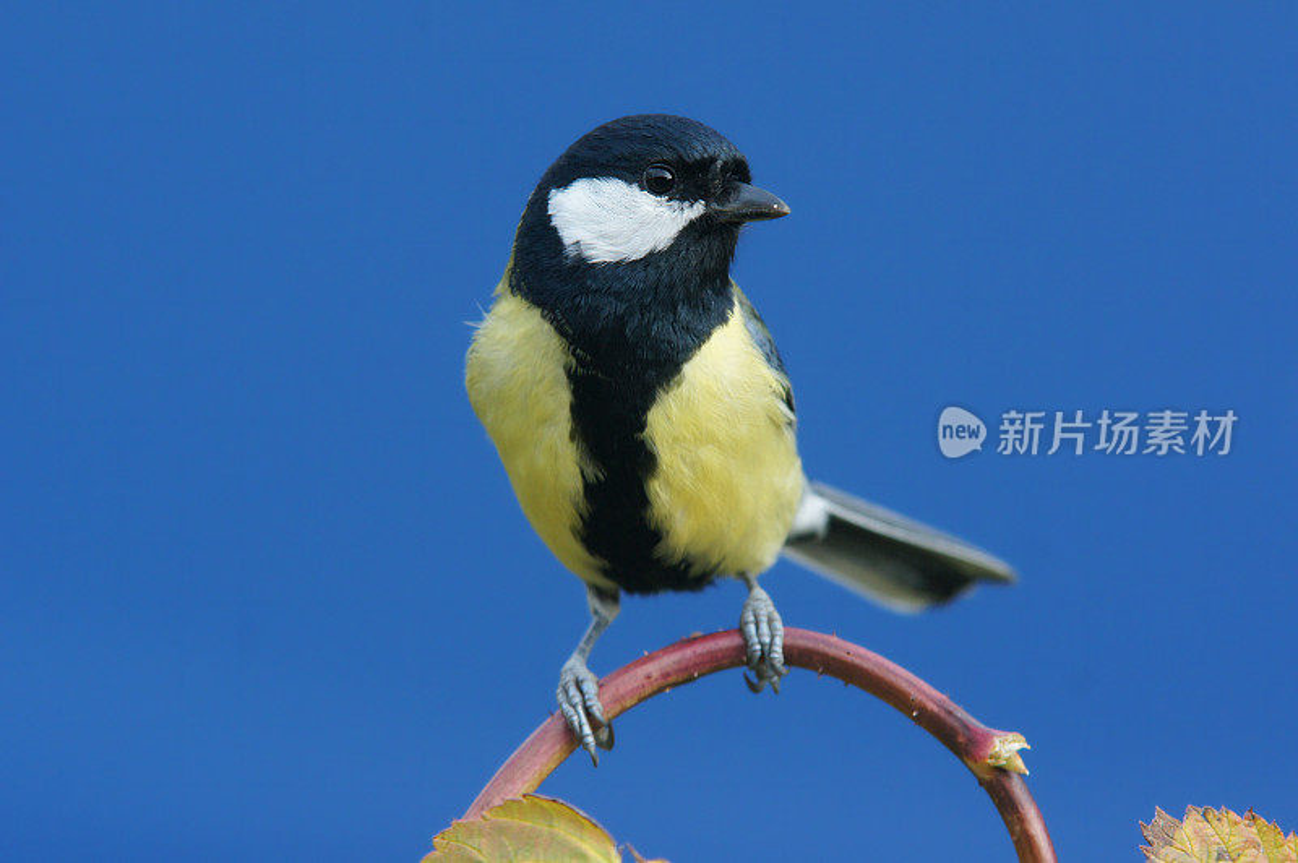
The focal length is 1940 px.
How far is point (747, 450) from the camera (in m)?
0.310
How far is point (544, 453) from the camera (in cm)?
30.2
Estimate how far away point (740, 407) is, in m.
0.307
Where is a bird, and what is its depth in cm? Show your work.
Position in the image: (670, 406)
Edges: (558, 158), (777, 688)
Apparent span = √((777 - 558)² + (688 - 158)²) = 573 px
Physical span ≈ 8.9 cm
Depth = focal length × physical span / apparent span = 1940 × 8.9 / 573 = 30.1 cm
